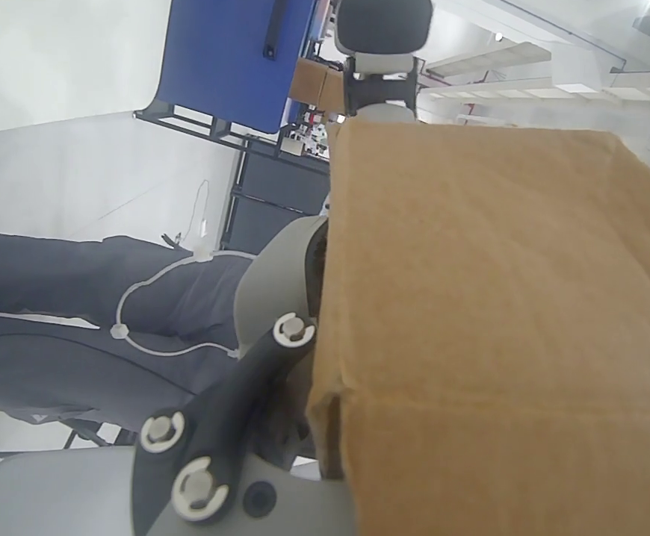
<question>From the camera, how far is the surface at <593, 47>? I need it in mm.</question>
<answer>4868 mm or so.</answer>
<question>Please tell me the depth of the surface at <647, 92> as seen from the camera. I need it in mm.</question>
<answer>4653 mm from the camera.</answer>
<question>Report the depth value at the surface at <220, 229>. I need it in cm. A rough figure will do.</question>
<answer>About 488 cm from the camera.</answer>
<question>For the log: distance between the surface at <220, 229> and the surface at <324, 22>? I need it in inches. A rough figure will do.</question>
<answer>Straight line: 160 in.</answer>
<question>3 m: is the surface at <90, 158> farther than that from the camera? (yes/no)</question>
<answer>No.</answer>
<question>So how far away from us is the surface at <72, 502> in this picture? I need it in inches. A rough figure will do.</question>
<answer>Its depth is about 13 in.</answer>
